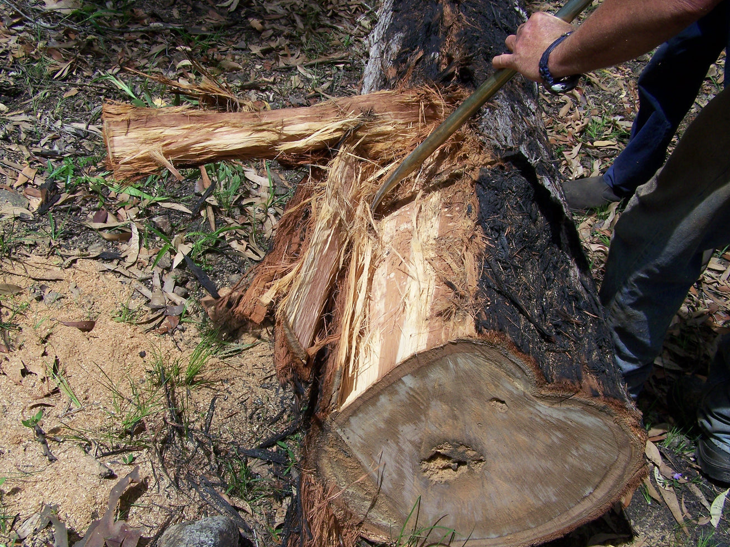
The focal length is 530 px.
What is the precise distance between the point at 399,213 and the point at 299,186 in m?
0.53

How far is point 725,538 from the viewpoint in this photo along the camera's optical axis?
2.14 metres

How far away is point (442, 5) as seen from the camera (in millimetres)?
2306

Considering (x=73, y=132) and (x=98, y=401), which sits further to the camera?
(x=73, y=132)

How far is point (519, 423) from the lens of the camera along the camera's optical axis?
156cm

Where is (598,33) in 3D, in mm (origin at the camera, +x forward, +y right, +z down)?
(1370, 599, -615)

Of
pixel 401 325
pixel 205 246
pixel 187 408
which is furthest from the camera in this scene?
pixel 205 246

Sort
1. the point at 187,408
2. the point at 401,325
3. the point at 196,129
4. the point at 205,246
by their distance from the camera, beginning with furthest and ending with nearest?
the point at 205,246 > the point at 187,408 > the point at 196,129 > the point at 401,325

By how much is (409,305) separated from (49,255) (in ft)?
6.32

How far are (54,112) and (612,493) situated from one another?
3.44 m

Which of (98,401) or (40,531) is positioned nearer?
(40,531)

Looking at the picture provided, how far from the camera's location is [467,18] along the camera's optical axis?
2226 millimetres

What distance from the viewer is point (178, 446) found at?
2070mm

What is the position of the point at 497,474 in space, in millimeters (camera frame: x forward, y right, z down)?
(1687, 425, 645)

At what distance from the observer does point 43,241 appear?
8.46ft

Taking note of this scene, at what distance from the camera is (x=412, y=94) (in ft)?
6.78

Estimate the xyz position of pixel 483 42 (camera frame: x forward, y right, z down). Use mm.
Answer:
(2153, 477, -934)

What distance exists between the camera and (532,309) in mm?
1571

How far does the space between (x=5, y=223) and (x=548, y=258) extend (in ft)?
8.36

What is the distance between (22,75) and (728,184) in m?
3.75

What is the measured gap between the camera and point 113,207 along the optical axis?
2.80m

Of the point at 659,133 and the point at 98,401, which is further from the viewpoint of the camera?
the point at 659,133

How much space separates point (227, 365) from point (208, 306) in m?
0.33
